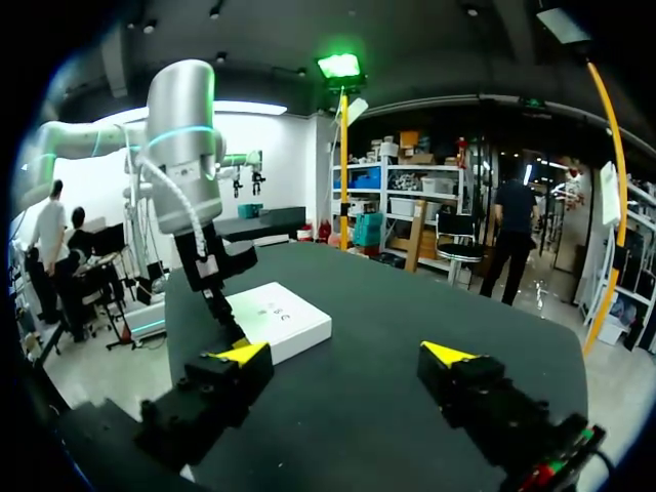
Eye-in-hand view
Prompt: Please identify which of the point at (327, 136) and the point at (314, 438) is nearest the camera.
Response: The point at (314, 438) is nearer the lens.

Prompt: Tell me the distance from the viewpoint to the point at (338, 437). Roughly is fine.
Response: Roughly 0.19 meters.

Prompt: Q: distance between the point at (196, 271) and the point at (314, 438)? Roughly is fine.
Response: The distance is about 0.25 meters.

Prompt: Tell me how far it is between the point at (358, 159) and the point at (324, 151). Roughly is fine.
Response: They're about 0.64 meters apart.

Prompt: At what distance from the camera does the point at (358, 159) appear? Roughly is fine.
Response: It's about 3.37 meters away.

